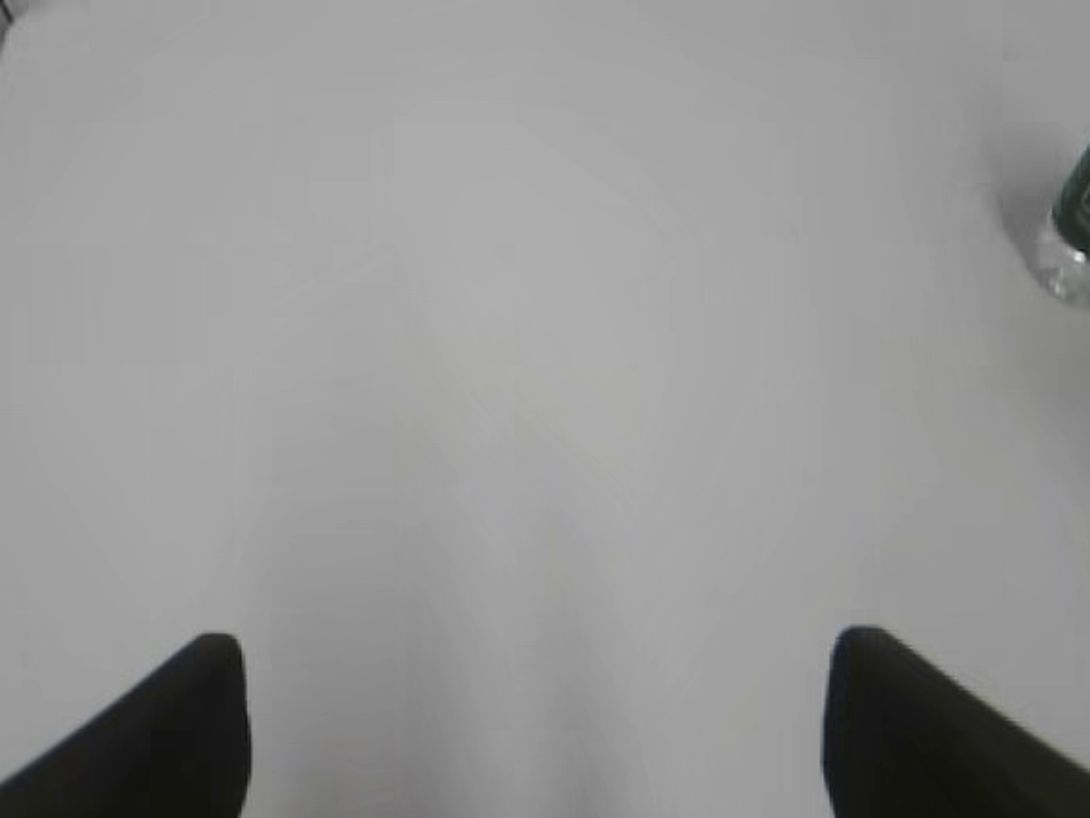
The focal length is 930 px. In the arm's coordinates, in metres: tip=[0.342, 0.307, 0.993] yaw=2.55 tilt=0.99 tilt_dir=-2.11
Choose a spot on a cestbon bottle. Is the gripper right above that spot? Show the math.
Cestbon bottle: at (1089, 225)
Going straight down, the gripper lands: below the picture
Error right in the picture ≈ 0.209 m
Error up in the picture ≈ 0.244 m
Picture right, in the arm's axes = (cos(yaw), sin(yaw)) = (cos(2.55), sin(2.55)) = (-0.830, 0.558)
Picture up, in the arm's axes = (-sin(yaw), cos(yaw)) = (-0.558, -0.830)
Move = error right * picture right + error up * picture up = 0.209 * (-0.830, 0.558) + 0.244 * (-0.558, -0.830) = (-0.310, -0.086) m
Target = tip + move = (0.342, 0.307) + (-0.310, -0.086) = (0.032, 0.221) m
Length of the move = sqrt((-0.310)^2 + (-0.086)^2) = 0.322 m
Lined up (within 0.02 m)? 0.322 >= 0.02, so no
